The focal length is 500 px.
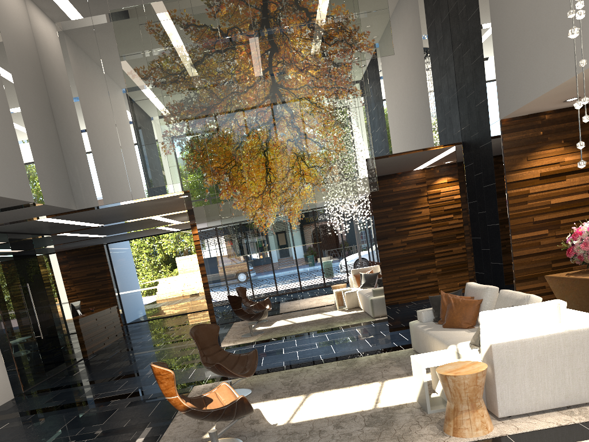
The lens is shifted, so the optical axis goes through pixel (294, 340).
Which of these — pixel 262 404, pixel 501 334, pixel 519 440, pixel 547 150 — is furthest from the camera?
pixel 547 150

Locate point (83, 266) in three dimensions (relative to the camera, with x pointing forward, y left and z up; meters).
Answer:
(16.58, 7.05, 2.47)

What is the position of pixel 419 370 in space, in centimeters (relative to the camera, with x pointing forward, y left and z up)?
(450, -114, -27)

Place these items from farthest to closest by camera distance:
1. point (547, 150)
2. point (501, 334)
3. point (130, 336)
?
point (130, 336)
point (547, 150)
point (501, 334)

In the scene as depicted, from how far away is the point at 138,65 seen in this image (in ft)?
21.6

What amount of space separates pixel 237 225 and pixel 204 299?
1046cm

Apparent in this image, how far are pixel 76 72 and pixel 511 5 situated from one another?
19.7 feet

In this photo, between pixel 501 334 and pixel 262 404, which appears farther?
pixel 262 404

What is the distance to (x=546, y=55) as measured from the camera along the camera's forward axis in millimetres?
5170

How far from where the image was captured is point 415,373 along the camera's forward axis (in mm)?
4684

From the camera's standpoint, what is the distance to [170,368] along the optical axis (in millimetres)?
8491

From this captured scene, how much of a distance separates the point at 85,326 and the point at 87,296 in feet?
18.5

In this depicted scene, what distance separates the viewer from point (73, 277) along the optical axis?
54.5ft

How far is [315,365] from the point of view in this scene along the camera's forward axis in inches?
272

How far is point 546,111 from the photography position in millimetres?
6384

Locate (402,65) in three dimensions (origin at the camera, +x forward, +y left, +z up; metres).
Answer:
(7.53, -1.64, 4.16)

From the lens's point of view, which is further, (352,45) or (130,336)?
(130,336)

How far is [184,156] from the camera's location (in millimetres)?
6819

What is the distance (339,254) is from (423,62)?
3.11 metres

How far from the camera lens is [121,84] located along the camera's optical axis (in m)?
7.48

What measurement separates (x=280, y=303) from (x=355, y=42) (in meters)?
3.84

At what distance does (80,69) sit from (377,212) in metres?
6.15
